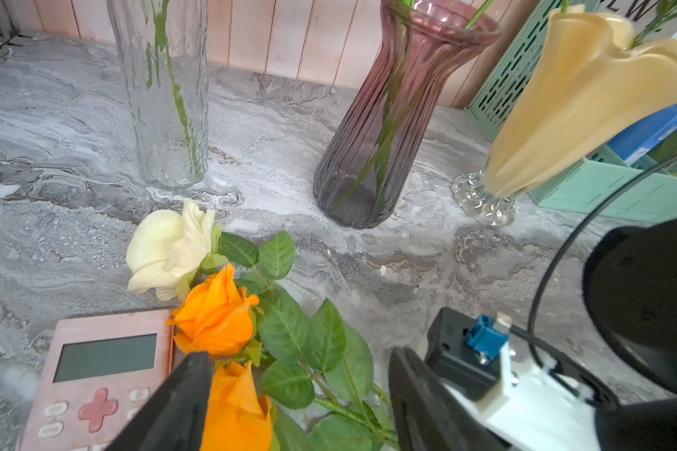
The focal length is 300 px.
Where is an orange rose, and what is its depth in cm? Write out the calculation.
Pixel: (213, 322)
Edge pixels: (191, 289), (240, 350)
Size in pixels = √((240 − 191)² + (350 − 289)²) = 78 px
Physical size ≈ 4.8 cm
Depth = focal length × physical size ÷ size in pixels = 300 × 4.8 ÷ 78 = 18.5 cm
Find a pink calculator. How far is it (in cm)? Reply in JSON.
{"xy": [109, 357], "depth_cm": 20.6}
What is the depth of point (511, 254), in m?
0.375
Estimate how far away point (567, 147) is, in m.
0.313
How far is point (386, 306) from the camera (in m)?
0.291
